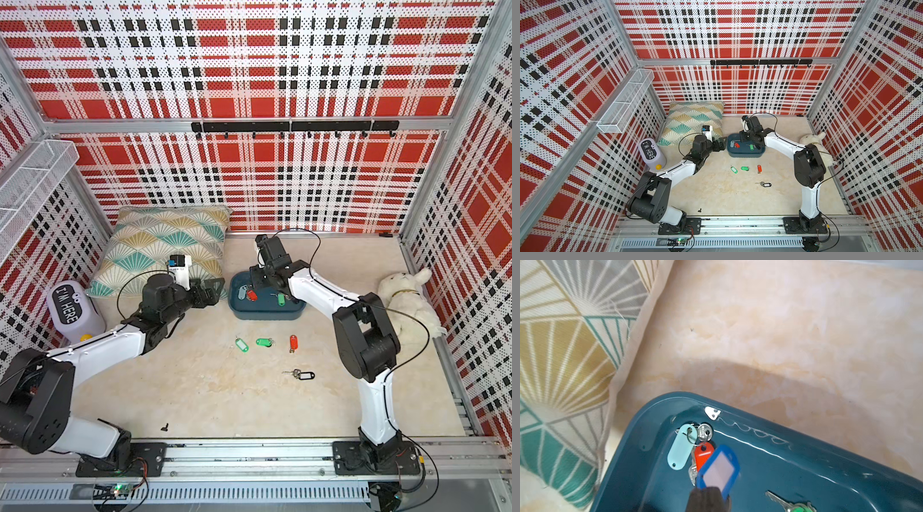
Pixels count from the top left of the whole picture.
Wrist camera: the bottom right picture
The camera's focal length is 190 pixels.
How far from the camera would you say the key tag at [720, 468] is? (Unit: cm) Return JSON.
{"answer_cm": 19.7}
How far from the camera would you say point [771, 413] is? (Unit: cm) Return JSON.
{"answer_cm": 21.7}
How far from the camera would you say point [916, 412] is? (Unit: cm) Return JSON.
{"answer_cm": 20.3}
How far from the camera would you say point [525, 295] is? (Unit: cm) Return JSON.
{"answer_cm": 13.0}
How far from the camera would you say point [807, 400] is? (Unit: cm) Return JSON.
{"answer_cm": 21.7}
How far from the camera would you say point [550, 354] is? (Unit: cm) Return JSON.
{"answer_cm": 13.5}
